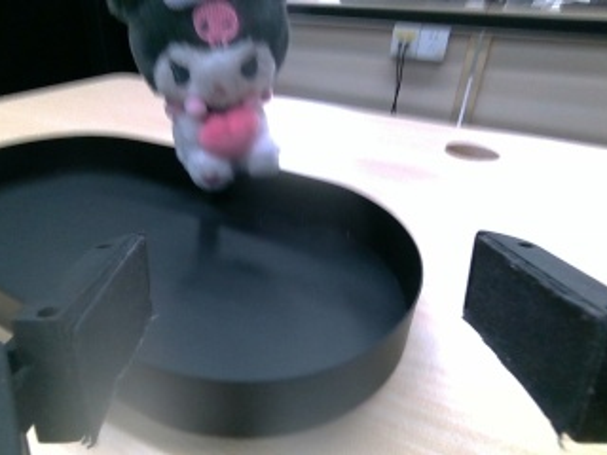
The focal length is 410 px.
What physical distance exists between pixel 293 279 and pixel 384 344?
0.076 metres

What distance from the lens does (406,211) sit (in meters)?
0.291

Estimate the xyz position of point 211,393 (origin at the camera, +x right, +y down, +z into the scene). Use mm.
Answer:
(-29, 51, 125)

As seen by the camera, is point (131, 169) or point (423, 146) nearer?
point (131, 169)

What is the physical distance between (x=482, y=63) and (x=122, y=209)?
1.280 m

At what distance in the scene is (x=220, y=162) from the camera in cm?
20.9

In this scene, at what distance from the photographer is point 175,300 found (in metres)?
0.191

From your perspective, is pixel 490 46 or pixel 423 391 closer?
pixel 423 391

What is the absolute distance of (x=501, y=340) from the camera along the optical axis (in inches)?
3.37

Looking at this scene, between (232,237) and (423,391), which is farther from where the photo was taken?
(232,237)

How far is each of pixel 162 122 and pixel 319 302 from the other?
1.061ft

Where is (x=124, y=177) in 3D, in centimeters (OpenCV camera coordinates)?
(-13.7, -3.8, 30.4)

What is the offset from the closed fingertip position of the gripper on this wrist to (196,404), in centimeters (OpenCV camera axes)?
(-3.4, 5.0, 1.6)

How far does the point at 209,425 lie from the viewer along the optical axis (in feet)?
0.435

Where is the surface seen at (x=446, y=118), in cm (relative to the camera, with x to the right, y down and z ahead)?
(46.3, -35.5, 137.8)

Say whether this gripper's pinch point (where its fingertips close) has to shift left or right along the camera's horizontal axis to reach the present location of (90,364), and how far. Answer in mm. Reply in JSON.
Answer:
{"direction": "left", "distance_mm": 35}

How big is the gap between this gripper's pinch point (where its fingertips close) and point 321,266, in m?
0.108

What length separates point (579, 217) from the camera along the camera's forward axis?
0.969 feet

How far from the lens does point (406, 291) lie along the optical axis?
7.63 inches

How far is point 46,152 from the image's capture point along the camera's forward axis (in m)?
0.290

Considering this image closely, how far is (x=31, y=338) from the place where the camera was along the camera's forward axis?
59mm

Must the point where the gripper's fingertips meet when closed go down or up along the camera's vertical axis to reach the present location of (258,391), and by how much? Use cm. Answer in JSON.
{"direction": "down", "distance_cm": 4.4}

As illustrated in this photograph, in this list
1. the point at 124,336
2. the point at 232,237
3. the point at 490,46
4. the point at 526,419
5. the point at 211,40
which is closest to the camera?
the point at 124,336

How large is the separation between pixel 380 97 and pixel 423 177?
1.169m

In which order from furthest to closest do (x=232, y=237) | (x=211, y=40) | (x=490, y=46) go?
(x=490, y=46) → (x=232, y=237) → (x=211, y=40)

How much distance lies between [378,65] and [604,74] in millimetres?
608

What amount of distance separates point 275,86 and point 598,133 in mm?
1028
